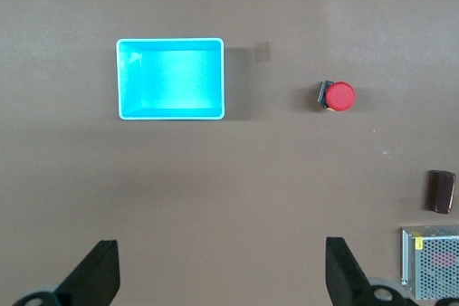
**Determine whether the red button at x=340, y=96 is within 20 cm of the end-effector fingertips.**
no

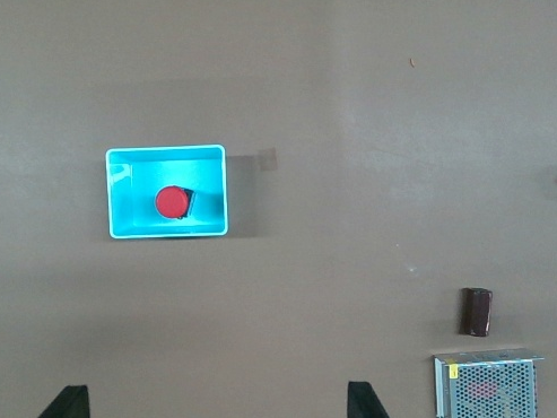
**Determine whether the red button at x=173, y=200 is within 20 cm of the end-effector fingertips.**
no

